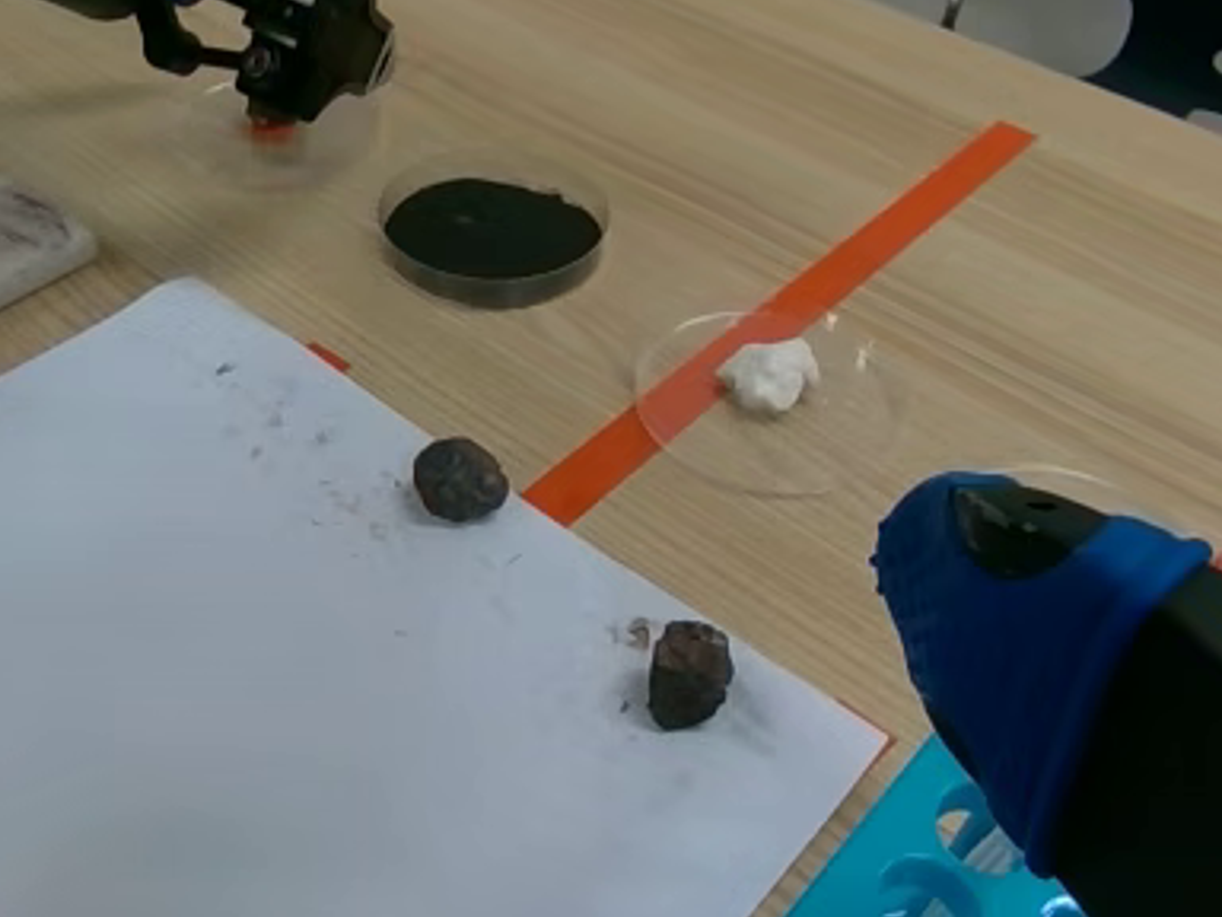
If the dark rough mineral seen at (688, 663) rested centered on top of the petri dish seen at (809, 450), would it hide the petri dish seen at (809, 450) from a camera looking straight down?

no

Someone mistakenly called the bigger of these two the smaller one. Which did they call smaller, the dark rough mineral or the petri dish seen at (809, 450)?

the petri dish

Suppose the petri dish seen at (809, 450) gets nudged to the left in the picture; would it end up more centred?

yes

